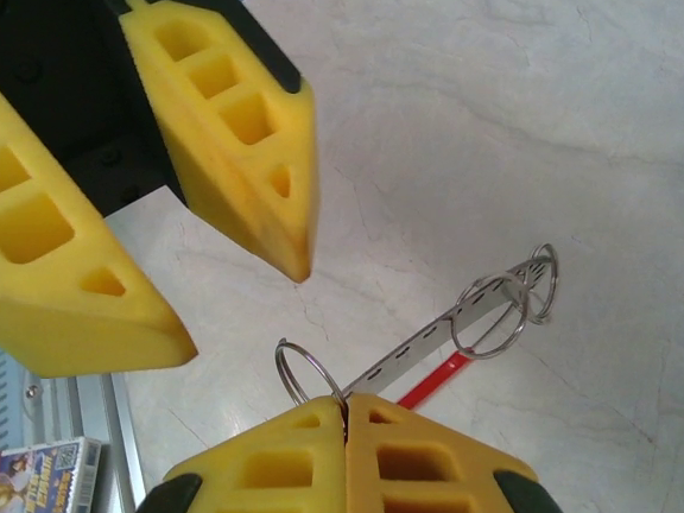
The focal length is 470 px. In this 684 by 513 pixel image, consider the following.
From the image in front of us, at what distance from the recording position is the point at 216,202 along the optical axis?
0.366 ft

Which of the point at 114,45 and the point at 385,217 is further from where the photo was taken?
the point at 385,217

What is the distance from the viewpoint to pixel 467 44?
43.5 centimetres

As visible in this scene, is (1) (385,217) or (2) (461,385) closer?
(2) (461,385)

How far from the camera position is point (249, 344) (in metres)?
0.341

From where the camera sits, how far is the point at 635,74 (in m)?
0.365

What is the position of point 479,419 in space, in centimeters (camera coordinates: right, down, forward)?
(8.0, 9.6, 27.5)

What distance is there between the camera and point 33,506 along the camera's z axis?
305mm

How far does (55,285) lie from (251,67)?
2.22 inches

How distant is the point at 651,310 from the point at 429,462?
0.880 feet

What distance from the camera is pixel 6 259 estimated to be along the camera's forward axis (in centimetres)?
7.1

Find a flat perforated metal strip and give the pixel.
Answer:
(439, 339)

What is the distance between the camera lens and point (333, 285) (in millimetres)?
347

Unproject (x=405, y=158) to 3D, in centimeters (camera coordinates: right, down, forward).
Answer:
(5.3, -8.2, 38.8)

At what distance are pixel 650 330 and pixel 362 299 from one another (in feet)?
0.581

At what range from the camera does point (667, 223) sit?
0.986 feet

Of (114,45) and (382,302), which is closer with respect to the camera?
(114,45)

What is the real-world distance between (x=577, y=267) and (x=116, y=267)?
297mm
